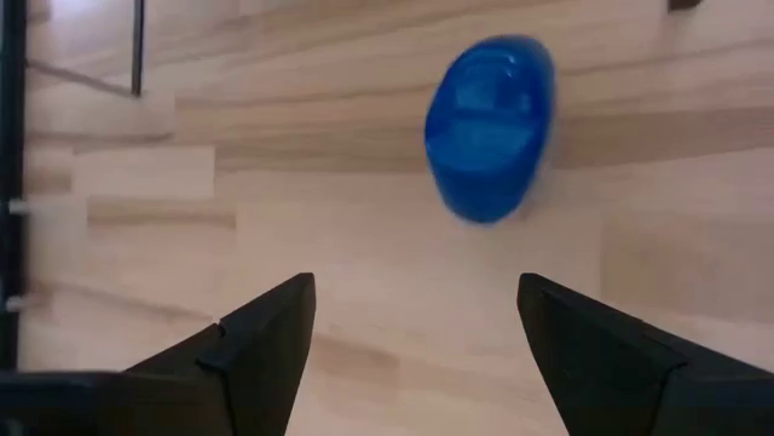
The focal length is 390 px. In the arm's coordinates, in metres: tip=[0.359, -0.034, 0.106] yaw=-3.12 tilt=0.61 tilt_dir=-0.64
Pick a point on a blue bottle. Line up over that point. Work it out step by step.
Blue bottle: pixel (487, 126)
Where the gripper would land: (509, 255)
Error right in the image ~ 0.012 m (as if seen from straight overhead; perspective puts the point's pixel left of the landing spot)
Error up in the image ~ 0.049 m
Image right, in the arm's axes = (cos(yaw), sin(yaw)) = (cos(-3.12), sin(-3.12)) = (-1.000, -0.022)
Image up, in the arm's axes = (-sin(yaw), cos(yaw)) = (0.022, -1.000)
Move = error right * image right + error up * image up = 0.012 * (-1.000, -0.022) + 0.049 * (0.022, -1.000) = (-0.011, -0.049) m
Target = tip + move = (0.359, -0.034) + (-0.011, -0.049) = (0.348, -0.083) m
Distance to move = sqrt((-0.011)**2 + (-0.049)**2) = 0.050 m
Already lined up (within 0.02 m)? 0.050 >= 0.02, so no
